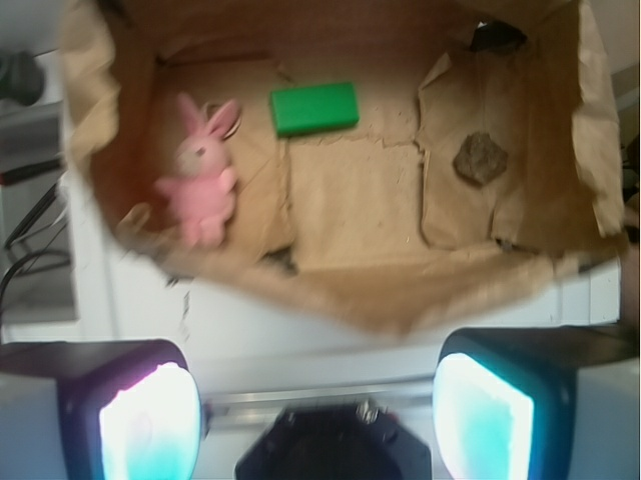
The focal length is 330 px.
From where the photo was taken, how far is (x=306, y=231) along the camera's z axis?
0.787ft

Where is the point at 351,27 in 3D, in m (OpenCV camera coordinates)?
(0.032, -0.149, 0.220)

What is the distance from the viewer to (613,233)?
0.432 feet

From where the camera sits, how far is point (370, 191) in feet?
0.80

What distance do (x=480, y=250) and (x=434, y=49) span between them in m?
0.15

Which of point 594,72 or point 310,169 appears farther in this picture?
point 310,169

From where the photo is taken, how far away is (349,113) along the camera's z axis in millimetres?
230

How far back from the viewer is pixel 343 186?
0.24m

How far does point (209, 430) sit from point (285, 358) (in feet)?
0.25

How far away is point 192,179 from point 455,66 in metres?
0.21

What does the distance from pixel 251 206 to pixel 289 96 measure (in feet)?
0.27

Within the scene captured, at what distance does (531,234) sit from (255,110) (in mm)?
207

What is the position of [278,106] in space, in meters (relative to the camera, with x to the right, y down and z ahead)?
(-0.018, -0.096, 0.228)

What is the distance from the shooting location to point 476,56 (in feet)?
0.77

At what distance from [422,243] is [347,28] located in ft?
0.53

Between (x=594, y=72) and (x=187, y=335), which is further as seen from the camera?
(x=187, y=335)

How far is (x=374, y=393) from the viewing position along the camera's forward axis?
0.24 m

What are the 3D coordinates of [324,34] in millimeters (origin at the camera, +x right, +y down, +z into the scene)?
(13, -146, 224)

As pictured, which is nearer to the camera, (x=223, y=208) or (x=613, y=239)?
(x=613, y=239)

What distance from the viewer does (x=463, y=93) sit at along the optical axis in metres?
0.24

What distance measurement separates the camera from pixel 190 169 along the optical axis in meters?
0.22
